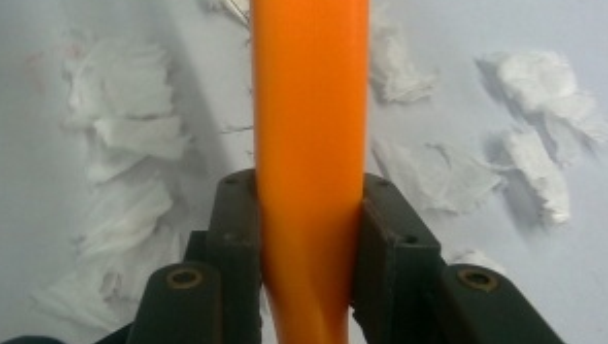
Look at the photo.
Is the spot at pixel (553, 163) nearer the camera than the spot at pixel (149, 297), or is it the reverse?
the spot at pixel (149, 297)
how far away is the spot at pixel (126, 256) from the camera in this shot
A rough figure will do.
18 centimetres
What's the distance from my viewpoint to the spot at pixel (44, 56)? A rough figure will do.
21 centimetres
